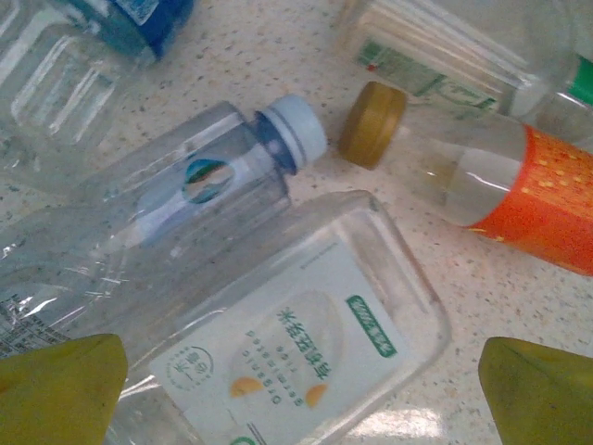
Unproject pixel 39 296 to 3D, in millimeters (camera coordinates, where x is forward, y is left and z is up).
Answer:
(125, 90, -26)

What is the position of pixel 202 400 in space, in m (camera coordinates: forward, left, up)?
(0.133, 0.035, -0.066)

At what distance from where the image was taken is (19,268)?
13.1 cm

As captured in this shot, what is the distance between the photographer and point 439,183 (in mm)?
173

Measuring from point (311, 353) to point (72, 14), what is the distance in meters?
0.155

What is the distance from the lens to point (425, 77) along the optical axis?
0.176 metres

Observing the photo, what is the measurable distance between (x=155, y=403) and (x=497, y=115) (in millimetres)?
220

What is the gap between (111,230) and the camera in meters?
0.135

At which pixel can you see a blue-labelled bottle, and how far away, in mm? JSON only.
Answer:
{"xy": [138, 19], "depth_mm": 135}

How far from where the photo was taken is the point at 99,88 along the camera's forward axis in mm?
166

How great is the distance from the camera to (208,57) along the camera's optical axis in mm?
188

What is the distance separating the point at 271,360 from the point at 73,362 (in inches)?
3.12

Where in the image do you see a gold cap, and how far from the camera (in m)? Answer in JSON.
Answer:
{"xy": [372, 126], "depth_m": 0.160}

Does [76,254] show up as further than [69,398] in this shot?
Yes

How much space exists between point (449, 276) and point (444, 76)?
11.2 cm

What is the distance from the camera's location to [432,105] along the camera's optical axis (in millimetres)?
182

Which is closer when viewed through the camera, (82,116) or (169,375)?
(169,375)

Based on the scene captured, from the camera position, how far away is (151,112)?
0.182 meters

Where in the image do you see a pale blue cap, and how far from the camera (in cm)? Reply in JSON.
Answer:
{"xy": [296, 132], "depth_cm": 15.2}

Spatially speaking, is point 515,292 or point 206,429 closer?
point 206,429

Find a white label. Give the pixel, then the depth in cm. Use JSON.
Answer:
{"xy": [306, 343], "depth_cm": 14.2}
